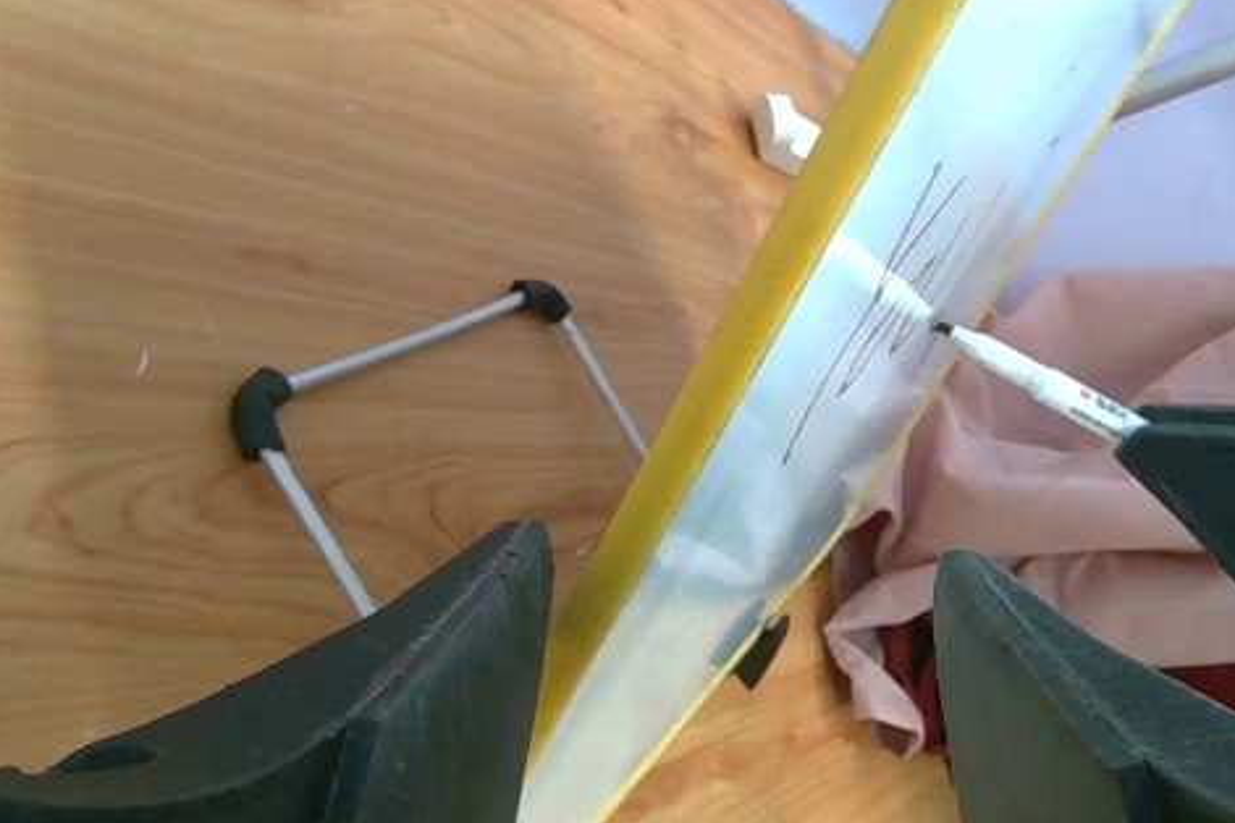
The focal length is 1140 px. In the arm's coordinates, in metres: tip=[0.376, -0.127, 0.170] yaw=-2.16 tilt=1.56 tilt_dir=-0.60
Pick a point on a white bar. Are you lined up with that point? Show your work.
White bar: pixel (271, 457)
Going straight down, the gripper lands at: (70, 793)
Error right in the picture: about 0.014 m
Error up in the picture: about 0.090 m
Picture right, in the arm's axes = (cos(yaw), sin(yaw)) = (cos(-2.16), sin(-2.16)) = (-0.556, -0.831)
Picture up, in the arm's axes = (-sin(yaw), cos(yaw)) = (0.831, -0.556)
Move = error right * picture right + error up * picture up = 0.014 * (-0.556, -0.831) + 0.090 * (0.831, -0.556) = (0.067, -0.062) m
Goal = tip + move = (0.376, -0.127) + (0.067, -0.062) = (0.443, -0.189) m
Distance to move = sqrt(0.067^2 + (-0.062)^2) = 0.091 m
Lined up (within 0.02 m)? 0.091 >= 0.02, so no
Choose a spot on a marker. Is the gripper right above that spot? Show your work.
Marker: pixel (1037, 378)
Going straight down, the gripper lands at: (70, 793)
Error right in the picture: about 0.134 m
Error up in the picture: about 0.127 m
Picture right, in the arm's axes = (cos(yaw), sin(yaw)) = (cos(-2.16), sin(-2.16)) = (-0.556, -0.831)
Picture up, in the arm's axes = (-sin(yaw), cos(yaw)) = (0.831, -0.556)
Move = error right * picture right + error up * picture up = 0.134 * (-0.556, -0.831) + 0.127 * (0.831, -0.556) = (0.031, -0.182) m
Goal = tip + move = (0.376, -0.127) + (0.031, -0.182) = (0.407, -0.309) m
Distance to move = sqrt(0.031^2 + (-0.182)^2) = 0.185 m
Lined up (within 0.02 m)? 0.185 >= 0.02, so no
